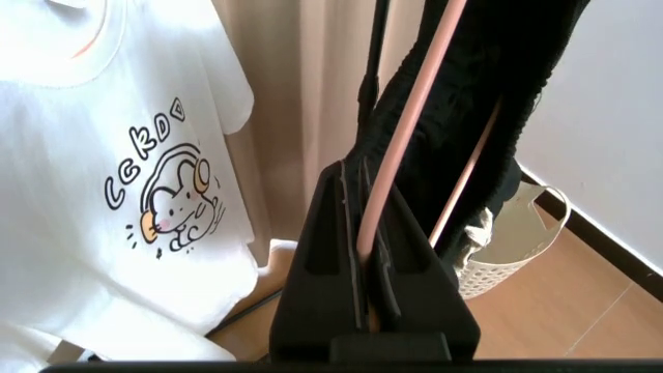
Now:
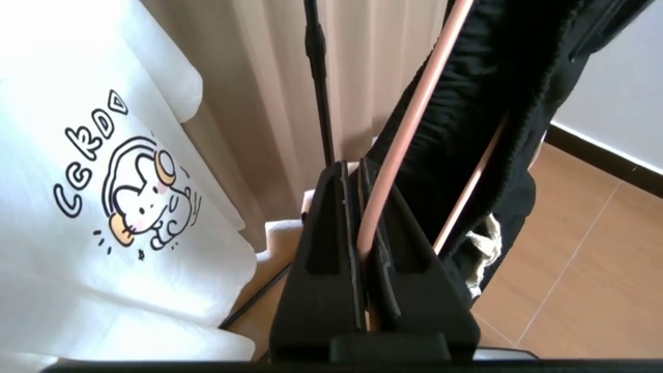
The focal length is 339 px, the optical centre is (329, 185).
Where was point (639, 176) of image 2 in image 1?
[654, 284]
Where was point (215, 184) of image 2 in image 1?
[239, 197]
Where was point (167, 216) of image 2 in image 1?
[191, 221]
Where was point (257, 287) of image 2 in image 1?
[250, 302]
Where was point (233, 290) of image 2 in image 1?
[228, 302]
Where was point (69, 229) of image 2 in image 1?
[108, 220]
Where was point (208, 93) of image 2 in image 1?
[255, 110]
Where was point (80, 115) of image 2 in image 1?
[145, 117]
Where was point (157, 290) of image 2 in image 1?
[164, 290]
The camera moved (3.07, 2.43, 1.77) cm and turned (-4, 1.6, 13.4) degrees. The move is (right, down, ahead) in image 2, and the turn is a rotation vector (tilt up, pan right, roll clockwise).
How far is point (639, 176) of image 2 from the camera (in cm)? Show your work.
In image 1: (654, 284)
Lens distortion: small
Without the rotation = (654, 284) rotated by (4, -1.6, -13.4) degrees = (644, 183)
Parallax in y = 183 - 176 = 7 px, too small to triangulate
Depth by eye: about 124.1 cm
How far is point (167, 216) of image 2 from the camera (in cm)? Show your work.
In image 1: (191, 221)
Lens distortion: small
Without the rotation = (191, 221) rotated by (4, -1.6, -13.4) degrees = (191, 230)
Parallax in x = 191 - 167 = 24 px
Pixels from centre = 191 - 329 = -138 px
Depth = (focal length * move right - pixels from centre * move ahead) / parallax = (339 * 3.07 - (-138) * 1.77) / 24 = (1040.73 - (-244.26)) / 24 = 1284.99 / 24 = 53.5 cm
